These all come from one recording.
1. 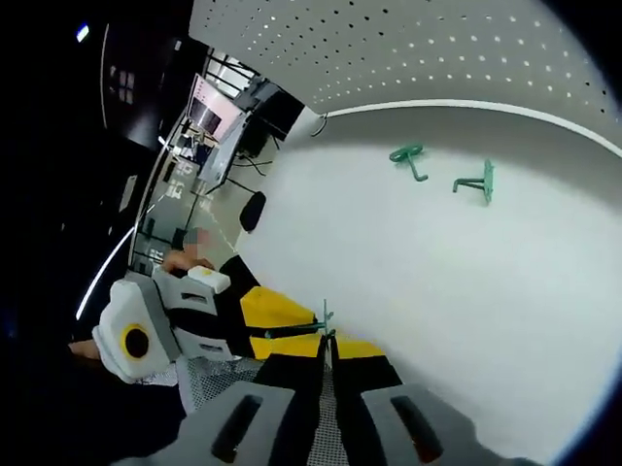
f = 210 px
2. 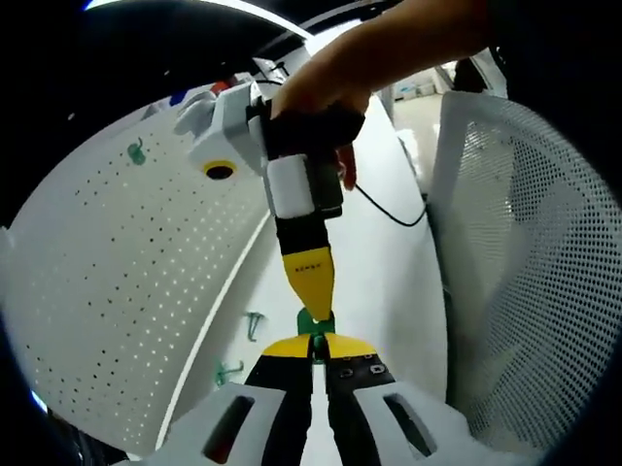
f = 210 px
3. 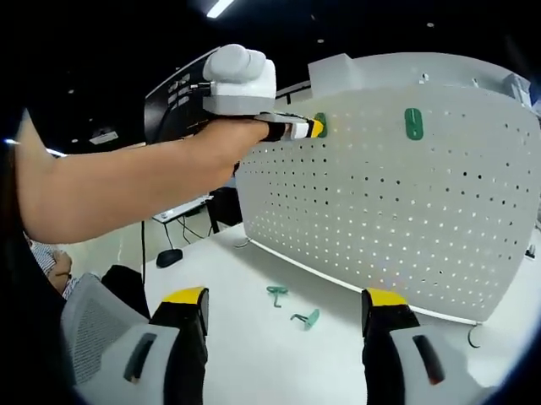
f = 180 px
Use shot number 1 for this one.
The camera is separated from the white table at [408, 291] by 18 centimeters.
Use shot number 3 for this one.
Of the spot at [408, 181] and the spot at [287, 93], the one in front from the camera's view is the spot at [408, 181].
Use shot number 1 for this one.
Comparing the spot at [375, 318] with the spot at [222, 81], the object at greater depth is the spot at [222, 81].
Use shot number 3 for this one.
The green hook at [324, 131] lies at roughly 28 centimeters from the camera.
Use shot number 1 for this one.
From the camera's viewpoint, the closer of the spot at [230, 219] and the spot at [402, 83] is the spot at [402, 83].
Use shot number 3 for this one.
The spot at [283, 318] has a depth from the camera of 28 centimeters.
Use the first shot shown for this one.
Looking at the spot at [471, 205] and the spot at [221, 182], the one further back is the spot at [221, 182].
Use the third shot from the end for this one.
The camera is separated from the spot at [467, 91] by 15 centimeters.
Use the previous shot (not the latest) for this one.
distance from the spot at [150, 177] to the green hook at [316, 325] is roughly 36 centimeters
